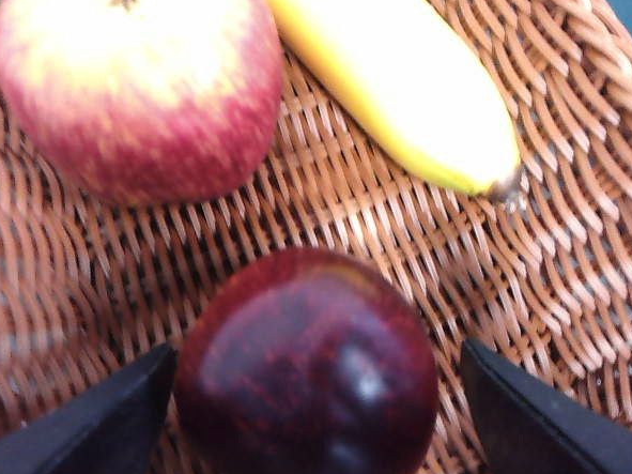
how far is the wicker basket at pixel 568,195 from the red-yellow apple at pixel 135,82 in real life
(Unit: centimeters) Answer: ~12.2 centimetres
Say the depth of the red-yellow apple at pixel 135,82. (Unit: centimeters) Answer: ~10.6 centimetres
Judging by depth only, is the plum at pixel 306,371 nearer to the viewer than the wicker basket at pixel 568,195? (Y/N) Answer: Y
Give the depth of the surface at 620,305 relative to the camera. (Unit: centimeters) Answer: ~13.8 centimetres
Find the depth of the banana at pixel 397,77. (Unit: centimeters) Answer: ~13.9 centimetres
